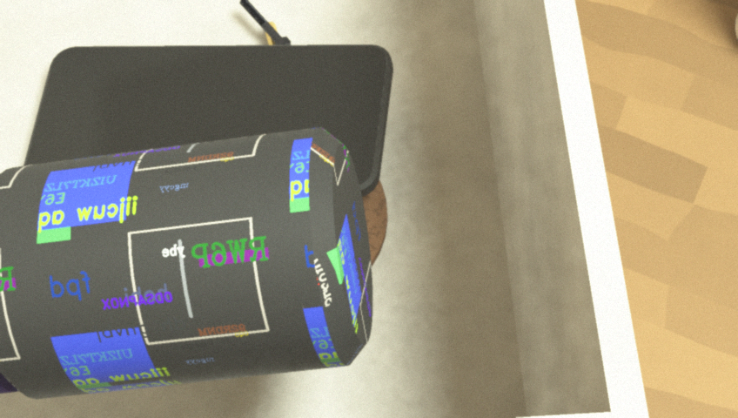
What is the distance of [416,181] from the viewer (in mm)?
632

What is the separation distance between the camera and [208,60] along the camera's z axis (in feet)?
2.107

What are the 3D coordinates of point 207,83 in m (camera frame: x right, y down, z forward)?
(-0.067, -0.052, 0.636)

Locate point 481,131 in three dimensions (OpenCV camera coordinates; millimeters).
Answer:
(48, -33, 645)

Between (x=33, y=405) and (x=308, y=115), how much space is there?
157 millimetres

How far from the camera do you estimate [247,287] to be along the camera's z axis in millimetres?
449

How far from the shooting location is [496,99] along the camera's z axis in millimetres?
615

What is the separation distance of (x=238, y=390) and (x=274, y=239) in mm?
146

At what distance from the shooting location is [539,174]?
19.63 inches

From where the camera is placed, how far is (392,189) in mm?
630

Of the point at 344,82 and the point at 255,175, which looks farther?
the point at 344,82

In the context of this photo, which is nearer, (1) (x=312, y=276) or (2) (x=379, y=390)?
(1) (x=312, y=276)

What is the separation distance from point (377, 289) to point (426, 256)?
0.082 ft

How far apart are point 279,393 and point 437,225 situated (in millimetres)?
97

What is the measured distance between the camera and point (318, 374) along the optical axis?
0.582 m

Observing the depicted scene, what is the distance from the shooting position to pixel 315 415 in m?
0.572

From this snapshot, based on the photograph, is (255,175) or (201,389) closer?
(255,175)
